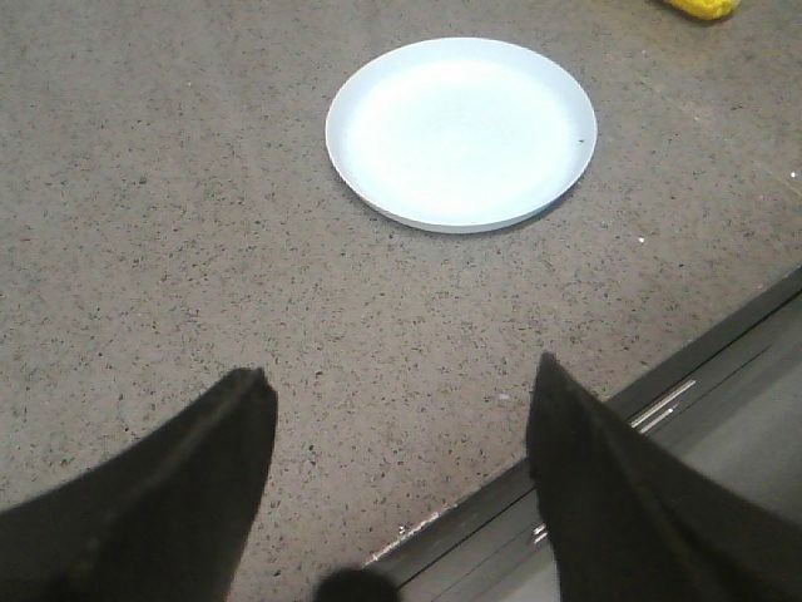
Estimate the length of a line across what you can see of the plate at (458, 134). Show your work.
Actual size ≈ 18.0 cm
Opposite edges: (326, 135), (595, 135)
Size in pixels = 595 - 326 = 269 px
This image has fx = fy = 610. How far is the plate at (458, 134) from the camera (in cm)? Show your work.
Distance = focal length · actual size / size in pixels = 610 · 18.0 / 269 = 40.8 cm
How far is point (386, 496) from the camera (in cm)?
30.0
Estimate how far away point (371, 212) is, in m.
0.40
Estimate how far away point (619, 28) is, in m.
0.49
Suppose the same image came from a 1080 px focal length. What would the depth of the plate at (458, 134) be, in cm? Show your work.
Distance = focal length · actual size / size in pixels = 1080 · 18.0 / 269 = 72.3 cm
